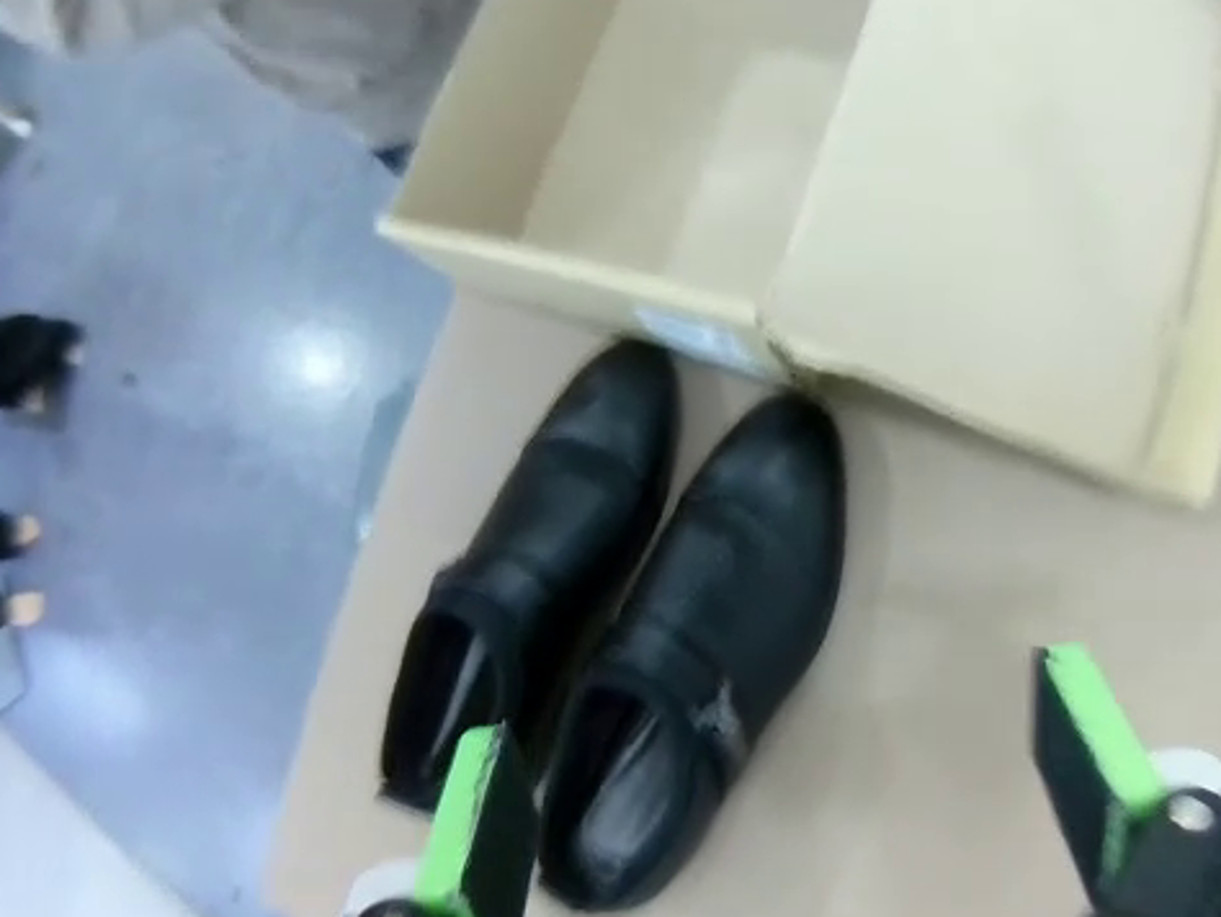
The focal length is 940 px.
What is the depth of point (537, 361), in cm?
54.3
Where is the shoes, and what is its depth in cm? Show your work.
Pixel: (647, 614)
Edge pixels: (555, 896), (836, 427)
Size in the image = √((836 - 555)² + (896 - 427)²) = 547 px
Actual size ≈ 25.9 cm
Distance = focal length × actual size / size in the image = 940 × 25.9 / 547 = 44.5 cm
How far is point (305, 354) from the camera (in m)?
1.814
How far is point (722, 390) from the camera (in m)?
0.496
